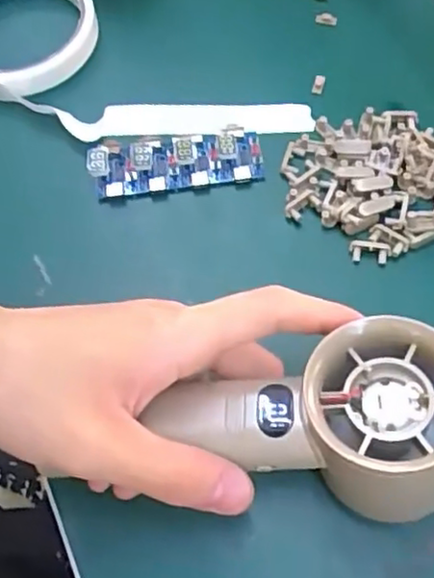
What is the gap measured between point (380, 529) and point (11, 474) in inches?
9.38

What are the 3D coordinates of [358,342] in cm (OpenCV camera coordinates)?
(5.3, 2.0, 24.4)

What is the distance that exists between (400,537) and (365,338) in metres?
0.082

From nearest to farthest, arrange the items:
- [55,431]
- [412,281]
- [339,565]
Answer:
[55,431]
[339,565]
[412,281]

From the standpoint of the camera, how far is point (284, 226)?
12.58 inches

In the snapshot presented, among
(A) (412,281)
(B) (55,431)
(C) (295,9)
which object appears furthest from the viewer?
(C) (295,9)

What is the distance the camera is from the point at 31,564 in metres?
0.375

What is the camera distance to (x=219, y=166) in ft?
1.074

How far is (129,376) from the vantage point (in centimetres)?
23.0

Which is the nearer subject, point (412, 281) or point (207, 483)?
point (207, 483)

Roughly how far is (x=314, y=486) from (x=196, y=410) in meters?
0.061

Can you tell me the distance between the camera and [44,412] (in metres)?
0.225

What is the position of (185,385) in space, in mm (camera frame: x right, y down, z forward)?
(-12, 37, 258)

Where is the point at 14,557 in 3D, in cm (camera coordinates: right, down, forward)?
(-11.2, 14.7, 37.4)

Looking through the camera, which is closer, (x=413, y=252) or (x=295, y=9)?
(x=413, y=252)

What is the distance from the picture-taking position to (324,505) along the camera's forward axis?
0.876 ft

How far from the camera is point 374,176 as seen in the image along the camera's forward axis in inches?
12.42

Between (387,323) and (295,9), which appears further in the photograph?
(295,9)

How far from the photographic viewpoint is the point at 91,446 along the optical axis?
0.223 meters

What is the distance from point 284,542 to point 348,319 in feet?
0.305

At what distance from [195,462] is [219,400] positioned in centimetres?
2.8

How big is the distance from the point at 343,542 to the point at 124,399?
10.5 centimetres

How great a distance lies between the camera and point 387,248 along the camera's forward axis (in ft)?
1.006
